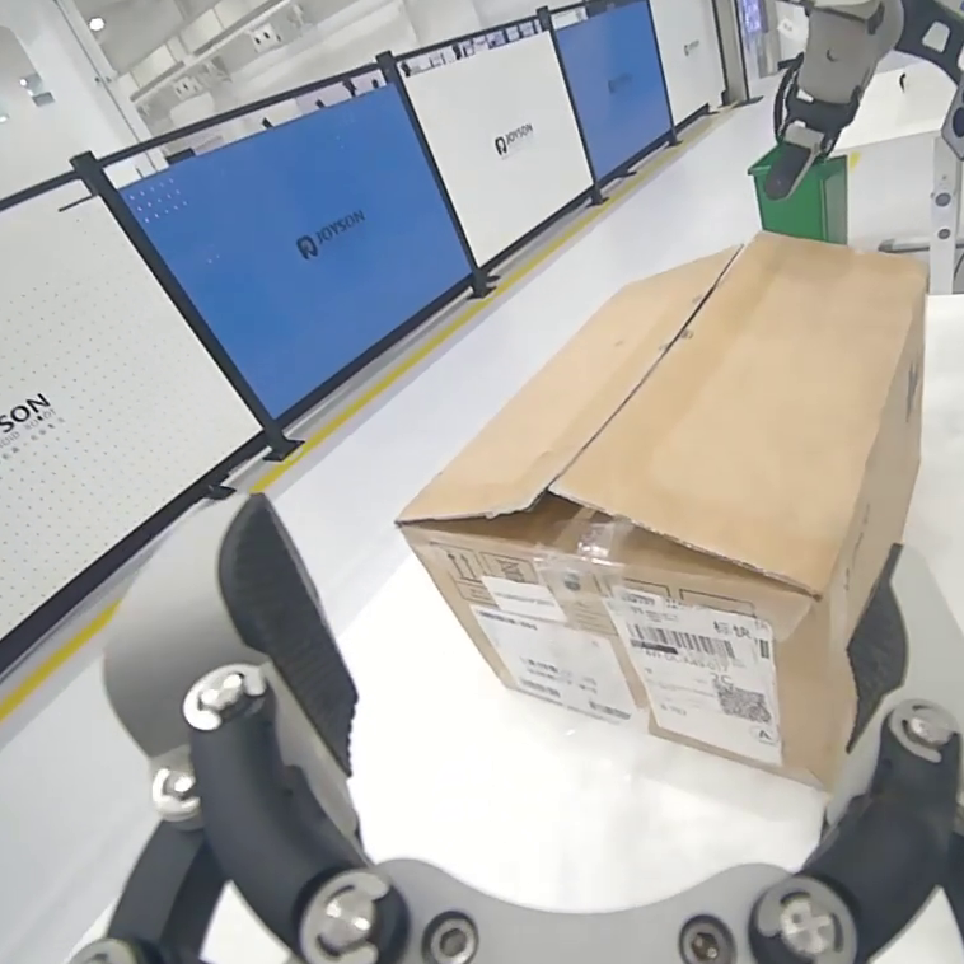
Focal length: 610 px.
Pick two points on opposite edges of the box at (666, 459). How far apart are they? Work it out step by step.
Actual size ≈ 33.3 cm
Opposite edges: (601, 716), (719, 252)
Apparent size = √((719 − 601)² + (716 − 252)²) = 479 px
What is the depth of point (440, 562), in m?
0.345
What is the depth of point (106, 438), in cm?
201.9
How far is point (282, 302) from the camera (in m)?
2.454
